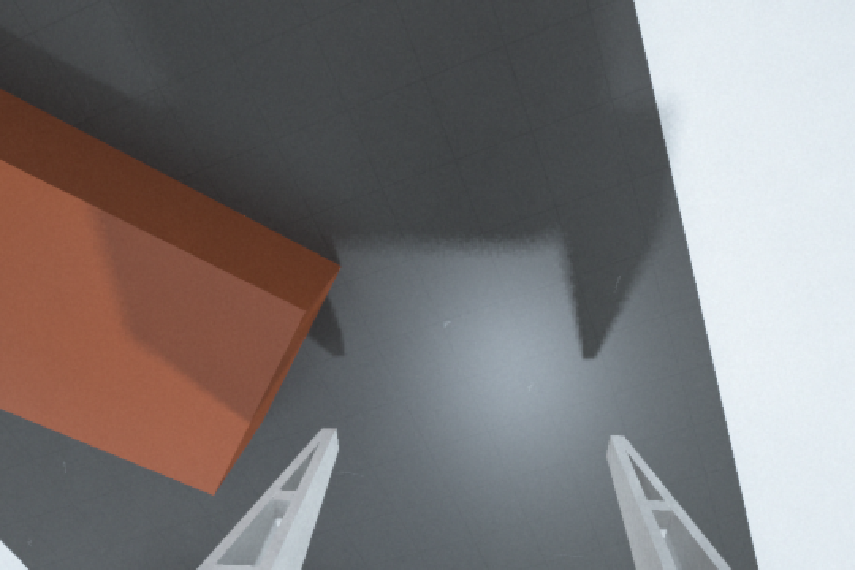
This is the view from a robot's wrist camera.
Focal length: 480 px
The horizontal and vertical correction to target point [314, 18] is 3 cm to the left and 9 cm up.
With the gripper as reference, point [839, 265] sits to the right.
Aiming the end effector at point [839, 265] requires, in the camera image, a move up.
